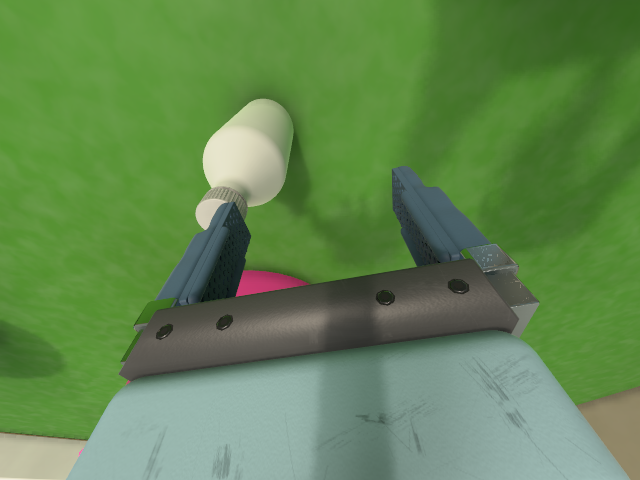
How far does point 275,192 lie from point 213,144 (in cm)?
7.6

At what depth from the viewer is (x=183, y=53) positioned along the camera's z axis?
1.131 ft

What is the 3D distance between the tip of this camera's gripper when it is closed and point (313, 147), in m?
0.32

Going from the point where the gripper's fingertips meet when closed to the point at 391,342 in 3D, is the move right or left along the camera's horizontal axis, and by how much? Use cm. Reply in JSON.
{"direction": "right", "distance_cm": 1.9}

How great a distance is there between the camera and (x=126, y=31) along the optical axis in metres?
0.33

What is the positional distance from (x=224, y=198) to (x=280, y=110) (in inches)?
9.42

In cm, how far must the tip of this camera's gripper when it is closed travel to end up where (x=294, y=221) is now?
38.1

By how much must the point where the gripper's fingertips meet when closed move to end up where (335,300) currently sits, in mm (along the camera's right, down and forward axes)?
(7, 38, -88)

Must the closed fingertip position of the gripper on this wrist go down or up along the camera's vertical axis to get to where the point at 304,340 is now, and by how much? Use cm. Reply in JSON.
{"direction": "down", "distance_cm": 4.6}

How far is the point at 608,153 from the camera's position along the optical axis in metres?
0.46

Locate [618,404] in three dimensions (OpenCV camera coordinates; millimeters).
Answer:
(1545, 851, 1250)

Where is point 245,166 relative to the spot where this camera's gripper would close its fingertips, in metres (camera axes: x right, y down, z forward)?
(-0.066, -0.046, 0.072)

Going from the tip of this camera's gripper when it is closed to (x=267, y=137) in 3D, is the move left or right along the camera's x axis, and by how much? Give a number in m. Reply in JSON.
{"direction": "left", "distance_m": 0.051}

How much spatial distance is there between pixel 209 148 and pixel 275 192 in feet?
0.25

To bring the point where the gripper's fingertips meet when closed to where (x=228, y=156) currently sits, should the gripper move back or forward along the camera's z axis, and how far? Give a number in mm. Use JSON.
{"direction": "forward", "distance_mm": 72}

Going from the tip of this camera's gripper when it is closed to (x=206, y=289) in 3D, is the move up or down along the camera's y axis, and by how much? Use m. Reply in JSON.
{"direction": "down", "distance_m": 0.043}

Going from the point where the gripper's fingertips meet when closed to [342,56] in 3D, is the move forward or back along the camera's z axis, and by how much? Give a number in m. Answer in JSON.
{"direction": "forward", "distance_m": 0.202}

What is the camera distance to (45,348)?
0.81 m

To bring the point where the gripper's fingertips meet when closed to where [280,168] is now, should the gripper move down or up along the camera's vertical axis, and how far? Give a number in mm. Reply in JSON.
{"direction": "up", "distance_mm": 54}

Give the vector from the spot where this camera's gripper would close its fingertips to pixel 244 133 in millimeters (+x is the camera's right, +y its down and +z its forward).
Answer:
(-71, -82, 85)
